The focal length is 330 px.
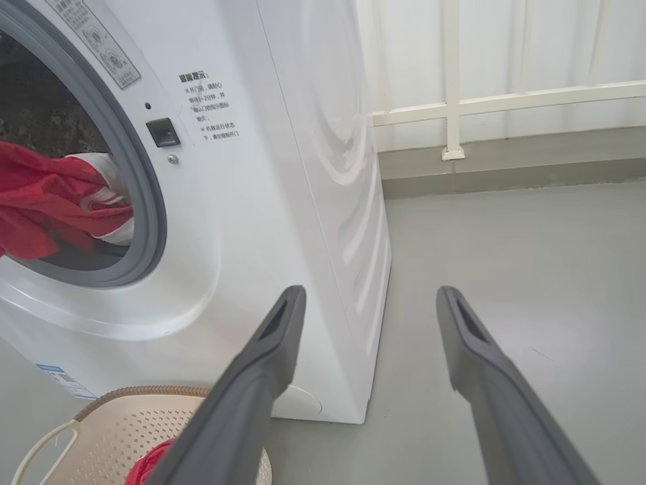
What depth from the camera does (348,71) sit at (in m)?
0.494

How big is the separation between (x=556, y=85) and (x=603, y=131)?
26.5 cm

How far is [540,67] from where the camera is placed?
3.189ft

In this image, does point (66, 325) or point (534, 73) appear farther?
point (534, 73)

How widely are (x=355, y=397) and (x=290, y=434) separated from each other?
0.503 feet

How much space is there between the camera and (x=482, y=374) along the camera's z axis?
0.229ft

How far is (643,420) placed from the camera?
0.390 m

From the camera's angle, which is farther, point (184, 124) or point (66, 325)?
point (66, 325)

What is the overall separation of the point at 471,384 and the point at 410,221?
3.062 ft

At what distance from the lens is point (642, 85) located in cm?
87.8

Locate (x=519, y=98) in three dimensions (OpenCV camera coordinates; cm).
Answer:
(60.4, -44.9, 98.9)

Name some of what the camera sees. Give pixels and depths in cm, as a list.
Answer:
- white railing [569,91]: 94.3 cm

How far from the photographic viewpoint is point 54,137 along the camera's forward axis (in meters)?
0.668

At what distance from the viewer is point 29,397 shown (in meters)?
0.765

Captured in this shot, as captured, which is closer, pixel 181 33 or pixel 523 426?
pixel 523 426

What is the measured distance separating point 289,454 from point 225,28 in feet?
1.754

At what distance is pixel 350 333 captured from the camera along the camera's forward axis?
44.2cm

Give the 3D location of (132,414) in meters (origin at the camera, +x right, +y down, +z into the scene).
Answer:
(-0.291, 0.263, 0.511)
